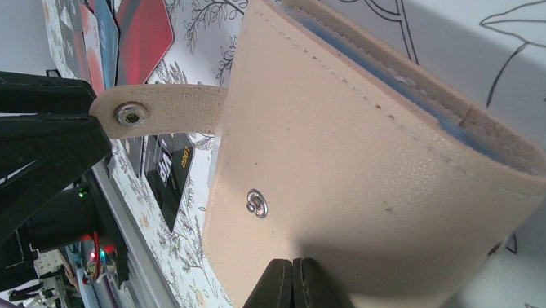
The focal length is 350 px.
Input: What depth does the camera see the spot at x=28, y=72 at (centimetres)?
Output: 58.0 centimetres
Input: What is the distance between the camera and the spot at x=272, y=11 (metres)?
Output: 0.078 metres
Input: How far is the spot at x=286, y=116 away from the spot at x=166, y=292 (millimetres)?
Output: 241 millimetres
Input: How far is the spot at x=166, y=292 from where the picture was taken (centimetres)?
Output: 27.6 centimetres
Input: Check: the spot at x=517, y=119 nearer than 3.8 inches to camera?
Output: Yes
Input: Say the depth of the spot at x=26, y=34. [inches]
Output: 21.6 inches
